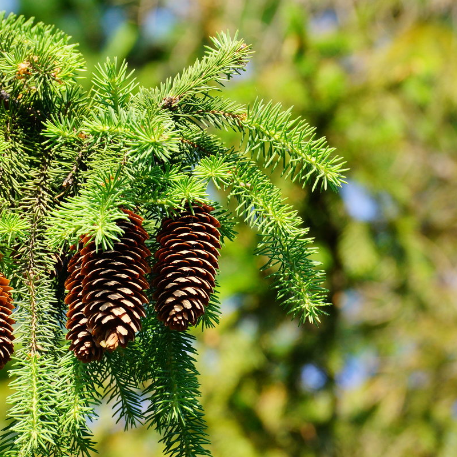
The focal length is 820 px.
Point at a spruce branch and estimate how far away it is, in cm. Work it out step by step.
Pixel: (291, 147)
Endpoints: (247, 113), (341, 184)
Size in the image = √((341 - 247)² + (184 - 113)²) = 118 px
Physical size ≈ 7.2 cm
Distance = focal length · physical size / size in the image = 820 · 7.2 / 118 = 50.0 cm
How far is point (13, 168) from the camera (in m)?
0.53
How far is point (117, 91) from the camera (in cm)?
49.1
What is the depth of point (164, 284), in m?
0.49
